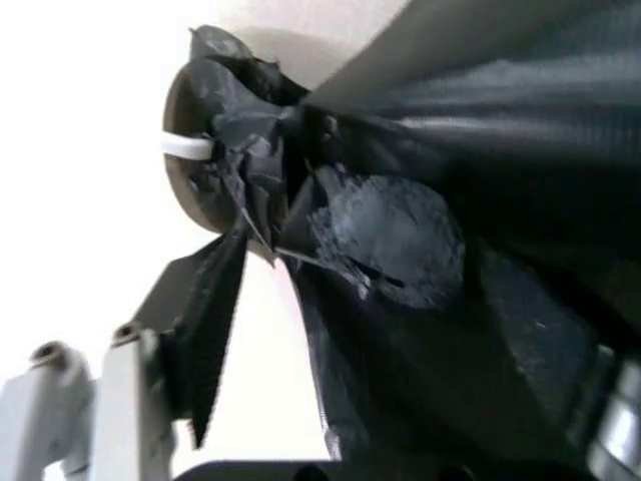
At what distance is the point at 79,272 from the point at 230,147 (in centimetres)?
18.7

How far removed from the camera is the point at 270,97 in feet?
0.451

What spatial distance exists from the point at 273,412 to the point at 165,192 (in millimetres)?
139

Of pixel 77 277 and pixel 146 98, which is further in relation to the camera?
pixel 77 277

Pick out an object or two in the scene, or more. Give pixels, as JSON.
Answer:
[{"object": "bag", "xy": [299, 159]}]

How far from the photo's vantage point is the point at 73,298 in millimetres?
259

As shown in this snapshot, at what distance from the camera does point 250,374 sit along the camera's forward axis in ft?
0.758

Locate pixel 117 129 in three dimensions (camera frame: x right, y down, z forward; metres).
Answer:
(-0.112, -0.047, 0.180)

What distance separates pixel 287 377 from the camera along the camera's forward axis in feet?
0.722

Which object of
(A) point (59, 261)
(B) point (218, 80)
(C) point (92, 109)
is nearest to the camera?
(B) point (218, 80)

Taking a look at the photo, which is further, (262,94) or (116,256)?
(116,256)

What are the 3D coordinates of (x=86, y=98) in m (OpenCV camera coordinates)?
(-0.129, -0.060, 0.179)

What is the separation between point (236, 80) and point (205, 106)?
1.8cm

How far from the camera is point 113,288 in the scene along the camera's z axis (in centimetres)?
23.8

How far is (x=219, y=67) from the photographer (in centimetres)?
13.2

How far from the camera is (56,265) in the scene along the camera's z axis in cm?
24.8

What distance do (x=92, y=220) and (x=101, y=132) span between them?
55 millimetres

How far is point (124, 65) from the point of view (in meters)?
0.167
